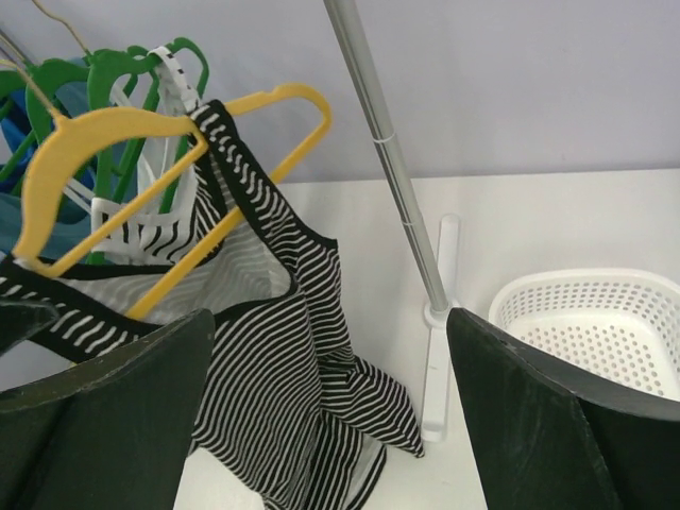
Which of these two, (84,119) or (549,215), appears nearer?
(84,119)

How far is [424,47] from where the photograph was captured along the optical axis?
0.618 meters

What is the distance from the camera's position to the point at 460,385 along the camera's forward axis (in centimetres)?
13.5

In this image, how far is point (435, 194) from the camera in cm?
79.6

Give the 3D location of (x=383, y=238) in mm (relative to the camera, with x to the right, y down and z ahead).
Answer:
(80, -37, 773)

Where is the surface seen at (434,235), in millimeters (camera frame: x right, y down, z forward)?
(168, -41, 746)

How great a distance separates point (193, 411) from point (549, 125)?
731 mm

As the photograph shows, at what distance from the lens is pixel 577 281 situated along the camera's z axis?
1.816 ft

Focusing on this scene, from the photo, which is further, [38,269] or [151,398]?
[38,269]

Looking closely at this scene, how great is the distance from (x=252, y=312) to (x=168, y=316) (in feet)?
0.231

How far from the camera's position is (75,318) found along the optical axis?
11.04 inches

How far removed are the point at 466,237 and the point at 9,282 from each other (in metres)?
0.638

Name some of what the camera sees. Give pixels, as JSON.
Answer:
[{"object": "hanger", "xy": [107, 126]}]

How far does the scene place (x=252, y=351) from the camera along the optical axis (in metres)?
0.367

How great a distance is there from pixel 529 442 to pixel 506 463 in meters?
0.016

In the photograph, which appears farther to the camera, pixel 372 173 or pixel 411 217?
pixel 372 173

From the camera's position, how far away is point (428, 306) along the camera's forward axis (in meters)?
0.644

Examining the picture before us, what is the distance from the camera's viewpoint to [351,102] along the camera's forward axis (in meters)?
0.728
